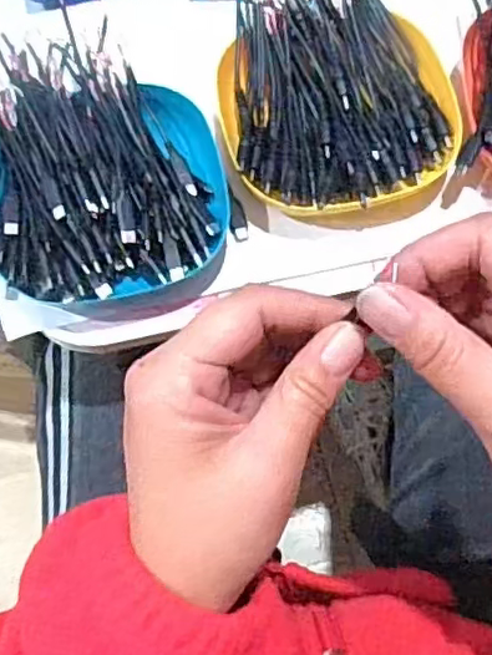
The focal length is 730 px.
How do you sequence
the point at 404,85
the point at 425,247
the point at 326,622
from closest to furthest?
the point at 425,247
the point at 326,622
the point at 404,85

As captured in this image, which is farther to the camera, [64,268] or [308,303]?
[64,268]

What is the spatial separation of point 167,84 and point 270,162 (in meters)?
0.084

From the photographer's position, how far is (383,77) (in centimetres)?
44.7

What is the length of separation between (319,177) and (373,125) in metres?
0.052

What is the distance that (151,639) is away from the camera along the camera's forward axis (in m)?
0.229

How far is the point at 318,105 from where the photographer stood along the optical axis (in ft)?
1.428

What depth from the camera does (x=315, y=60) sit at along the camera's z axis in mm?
445

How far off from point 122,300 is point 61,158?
3.49 inches

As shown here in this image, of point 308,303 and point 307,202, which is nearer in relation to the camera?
point 308,303

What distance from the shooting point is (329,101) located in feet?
1.434

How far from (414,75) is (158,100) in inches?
6.16

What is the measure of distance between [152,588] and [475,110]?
33.3 centimetres

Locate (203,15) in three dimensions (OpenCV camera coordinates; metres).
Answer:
(-0.028, -0.206, 0.484)

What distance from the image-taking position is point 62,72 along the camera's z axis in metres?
0.442

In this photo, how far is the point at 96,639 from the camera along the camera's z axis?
9.16 inches

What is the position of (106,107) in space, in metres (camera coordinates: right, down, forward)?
(-0.083, -0.130, 0.434)

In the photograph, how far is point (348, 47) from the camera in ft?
1.479

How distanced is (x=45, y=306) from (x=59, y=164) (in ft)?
0.270

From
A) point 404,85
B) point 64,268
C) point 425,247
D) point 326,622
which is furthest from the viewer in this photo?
point 404,85

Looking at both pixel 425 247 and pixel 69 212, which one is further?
pixel 69 212

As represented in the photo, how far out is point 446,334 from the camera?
0.748 ft

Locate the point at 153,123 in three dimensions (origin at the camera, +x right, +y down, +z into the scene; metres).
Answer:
(-0.055, -0.122, 0.439)
